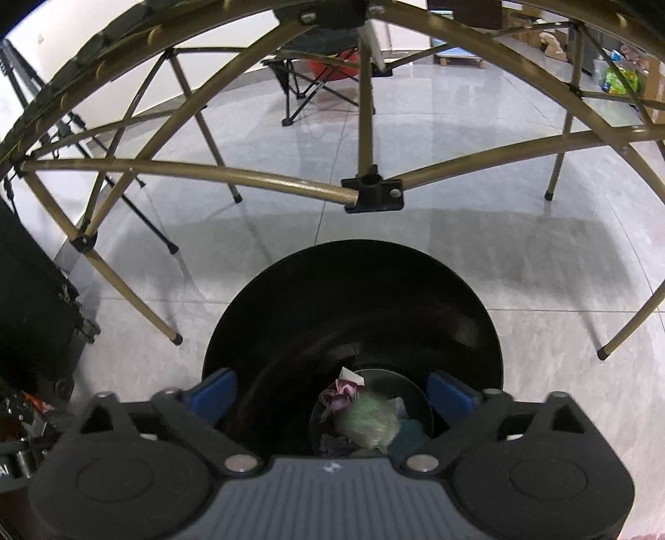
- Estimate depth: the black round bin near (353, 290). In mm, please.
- 301 mm
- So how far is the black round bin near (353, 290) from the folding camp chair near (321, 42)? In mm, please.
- 1156 mm
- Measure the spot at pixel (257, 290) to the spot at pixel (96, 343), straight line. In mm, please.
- 664 mm
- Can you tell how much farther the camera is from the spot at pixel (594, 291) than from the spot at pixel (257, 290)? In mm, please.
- 202 mm
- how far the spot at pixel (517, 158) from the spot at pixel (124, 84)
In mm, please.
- 2486 mm
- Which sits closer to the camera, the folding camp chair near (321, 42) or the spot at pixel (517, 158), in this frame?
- the spot at pixel (517, 158)
